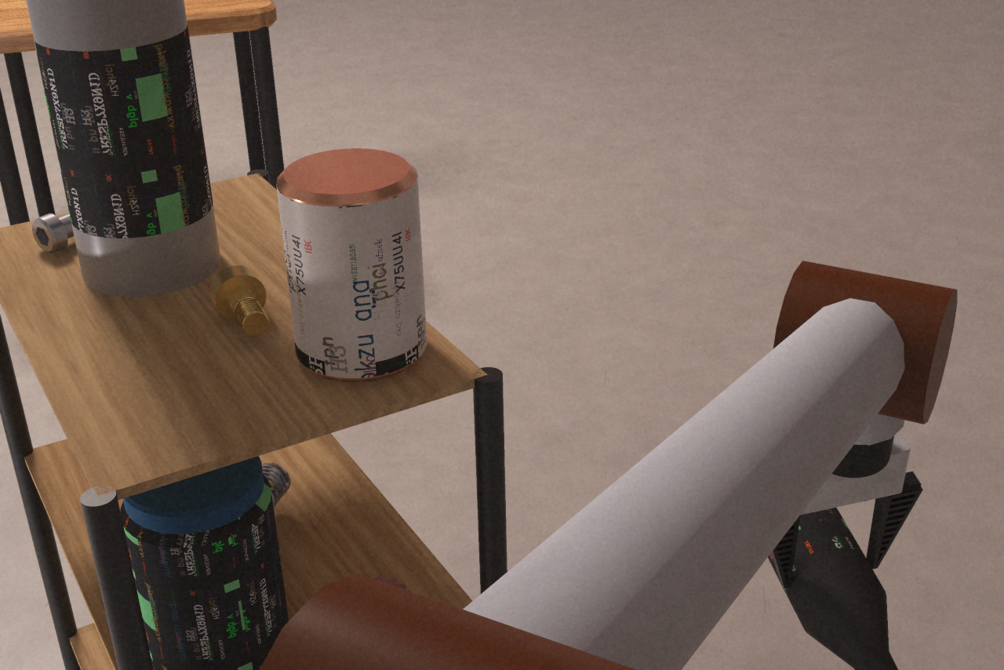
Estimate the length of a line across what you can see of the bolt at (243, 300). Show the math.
True size ≈ 2.9 cm
Edge pixels: (221, 314), (264, 288)
Size in pixels = √((264 − 221)² + (314 − 288)²) = 50 px
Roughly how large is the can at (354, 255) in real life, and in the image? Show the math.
True size ≈ 12.6 cm
Edge pixels: (343, 149), (369, 381)
Size in pixels = √((369 − 343)² + (381 − 149)²) = 233 px
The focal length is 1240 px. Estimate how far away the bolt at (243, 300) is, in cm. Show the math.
Depth = focal length × true size / size in pixels = 1240 × 2.9 / 50 = 71.9 cm
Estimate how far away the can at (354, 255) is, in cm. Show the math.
Depth = focal length × true size / size in pixels = 1240 × 12.6 / 233 = 67.1 cm
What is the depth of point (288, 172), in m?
0.649
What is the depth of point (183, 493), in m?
0.677
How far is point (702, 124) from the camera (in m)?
2.672
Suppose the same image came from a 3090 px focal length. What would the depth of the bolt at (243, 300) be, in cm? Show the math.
Depth = focal length × true size / size in pixels = 3090 × 2.9 / 50 = 179.2 cm
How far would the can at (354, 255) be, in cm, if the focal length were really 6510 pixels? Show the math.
Depth = focal length × true size / size in pixels = 6510 × 12.6 / 233 = 352.0 cm
